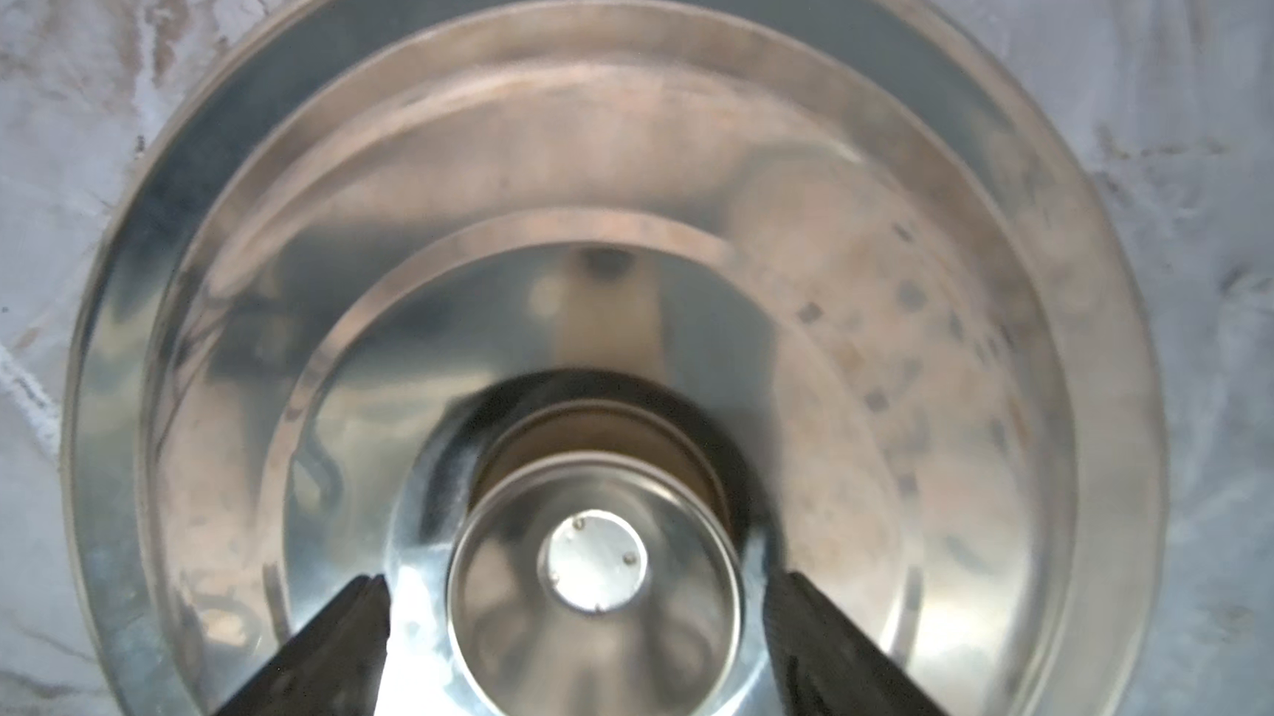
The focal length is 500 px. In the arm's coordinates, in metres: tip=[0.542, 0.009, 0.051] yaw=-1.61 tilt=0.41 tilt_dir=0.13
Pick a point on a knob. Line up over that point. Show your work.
Knob: at (597, 606)
Spot straight below the gripper: (588, 569)
Gap right in the image ~ 0.002 m
Gap up in the image ~ -0.009 m
Image right, in the arm's axes = (cos(yaw), sin(yaw)) = (cos(-1.61), sin(-1.61)) = (-0.039, -0.999)
Image up, in the arm's axes = (-sin(yaw), cos(yaw)) = (0.999, -0.039)
Move = gap right * image right + gap up * image up = 0.002 * (-0.039, -0.999) + (-0.009) * (0.999, -0.039) = (-0.009, -0.002) m
Goal = tip + move = (0.542, 0.009) + (-0.009, -0.002) = (0.533, 0.007) m
Length of the move = sqrt((-0.009)**2 + (-0.002)**2) = 0.009 m
Lined up already (within 0.02 m)? 0.009 < 0.02, so yes
